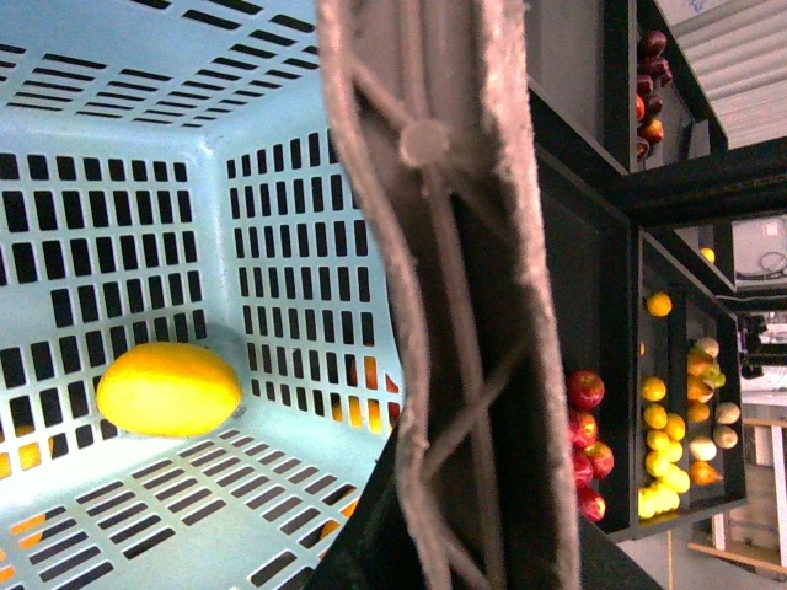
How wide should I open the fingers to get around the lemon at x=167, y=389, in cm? 5.4
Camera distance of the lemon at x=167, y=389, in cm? 26.5
